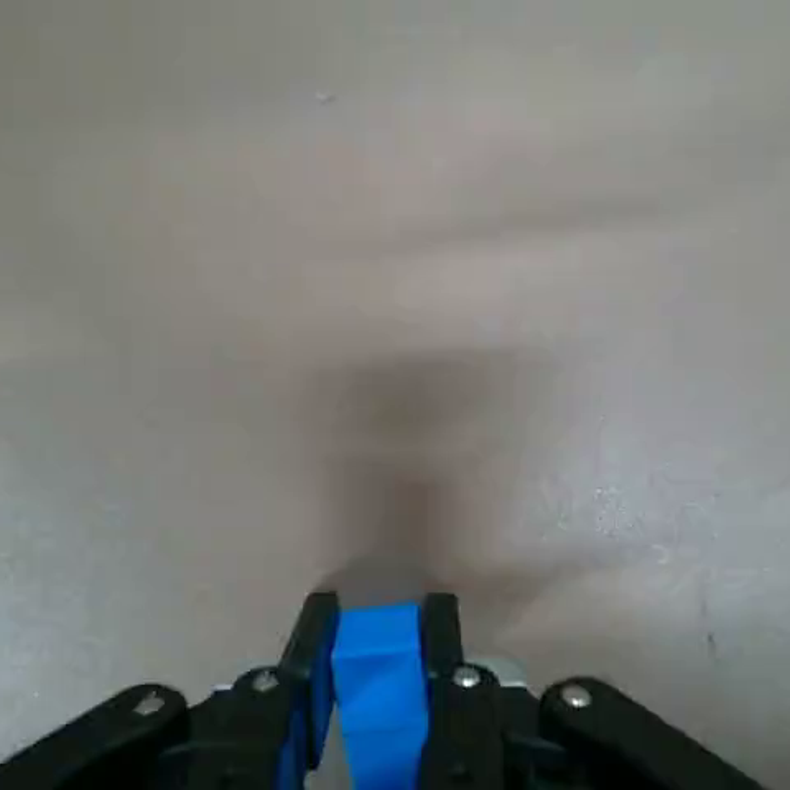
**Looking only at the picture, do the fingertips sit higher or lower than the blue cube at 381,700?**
higher

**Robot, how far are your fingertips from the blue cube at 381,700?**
about 0.03 metres

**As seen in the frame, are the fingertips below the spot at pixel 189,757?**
no

